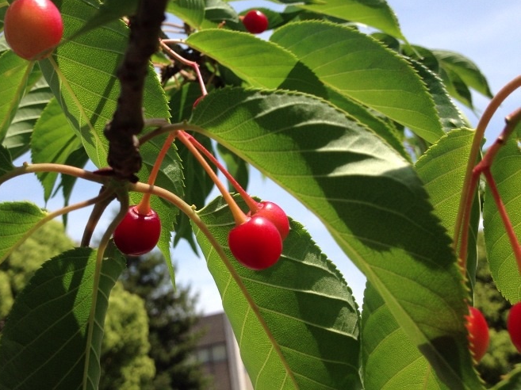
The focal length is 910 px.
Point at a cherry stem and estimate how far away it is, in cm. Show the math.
Pixel: (214, 177)
Edge pixels: (180, 131), (244, 222)
Size in pixels = √((244 − 180)² + (222 − 131)²) = 111 px
Physical size ≈ 2.5 cm
Distance from the camera = focal length × physical size / size in pixels = 910 × 2.5 / 111 = 20.5 cm
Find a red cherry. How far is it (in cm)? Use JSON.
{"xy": [33, 27], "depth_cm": 18.3}
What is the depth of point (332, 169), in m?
0.171
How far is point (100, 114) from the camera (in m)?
0.227
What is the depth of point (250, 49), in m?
0.228
